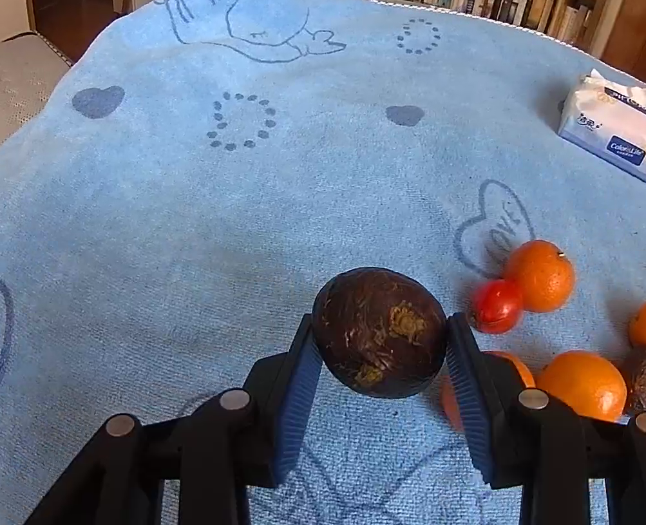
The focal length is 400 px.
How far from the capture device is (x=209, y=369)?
16.4 centimetres

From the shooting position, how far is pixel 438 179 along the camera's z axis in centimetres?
24.5

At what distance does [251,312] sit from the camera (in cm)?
18.3

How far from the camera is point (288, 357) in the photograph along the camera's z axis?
0.094m

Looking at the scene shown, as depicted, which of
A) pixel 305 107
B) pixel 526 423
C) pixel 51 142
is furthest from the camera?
pixel 305 107

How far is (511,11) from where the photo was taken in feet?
3.212

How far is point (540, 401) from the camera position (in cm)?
7.0

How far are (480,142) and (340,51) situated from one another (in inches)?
7.04

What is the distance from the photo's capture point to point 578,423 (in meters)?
0.061

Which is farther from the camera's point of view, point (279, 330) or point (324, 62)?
point (324, 62)

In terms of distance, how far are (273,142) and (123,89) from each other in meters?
0.110

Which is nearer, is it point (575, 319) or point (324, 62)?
point (575, 319)

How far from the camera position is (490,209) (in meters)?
0.232

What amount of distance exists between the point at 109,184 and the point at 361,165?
0.155 m

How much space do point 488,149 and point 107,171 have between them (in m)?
0.257

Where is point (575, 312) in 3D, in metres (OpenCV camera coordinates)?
(0.140, 0.032, 0.190)

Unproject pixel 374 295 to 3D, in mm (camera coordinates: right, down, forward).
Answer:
(14, 9, 105)
